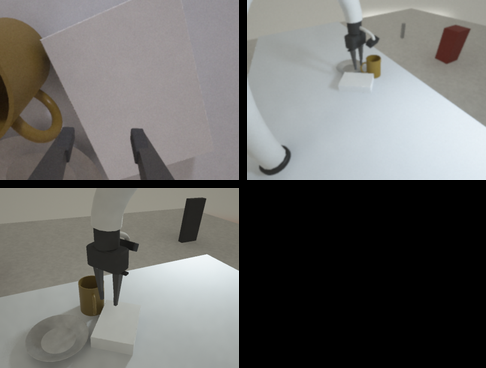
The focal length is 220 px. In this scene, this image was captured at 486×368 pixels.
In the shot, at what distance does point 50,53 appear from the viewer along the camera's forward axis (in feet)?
0.60

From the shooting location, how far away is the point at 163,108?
0.683 ft

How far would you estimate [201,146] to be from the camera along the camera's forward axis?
22.6 cm

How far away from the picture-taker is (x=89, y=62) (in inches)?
7.39

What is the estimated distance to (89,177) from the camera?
0.26 m

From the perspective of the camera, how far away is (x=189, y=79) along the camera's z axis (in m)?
0.20

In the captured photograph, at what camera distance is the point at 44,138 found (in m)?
0.16

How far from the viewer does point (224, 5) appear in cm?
22.4

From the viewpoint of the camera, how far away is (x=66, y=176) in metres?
0.27
